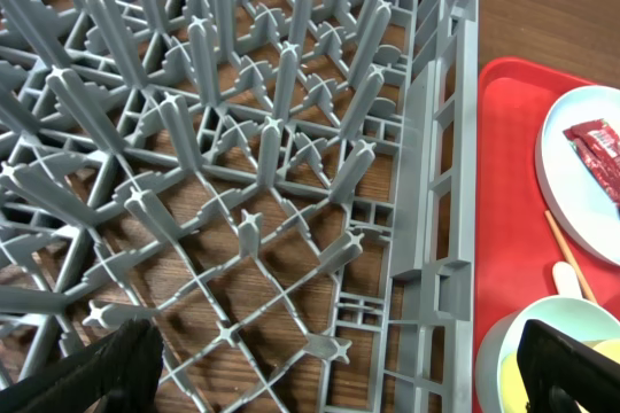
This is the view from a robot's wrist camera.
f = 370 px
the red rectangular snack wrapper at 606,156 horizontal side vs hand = Right.
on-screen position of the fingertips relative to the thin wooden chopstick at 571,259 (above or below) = Below.
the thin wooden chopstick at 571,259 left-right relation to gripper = Right.
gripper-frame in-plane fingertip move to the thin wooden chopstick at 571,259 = Right by 0.196 m; down by 0.106 m.
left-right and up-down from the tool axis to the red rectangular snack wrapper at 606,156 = Right by 0.253 m; down by 0.039 m.
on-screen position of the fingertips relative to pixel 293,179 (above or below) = Below.
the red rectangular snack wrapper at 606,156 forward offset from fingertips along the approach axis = 0.267 m.
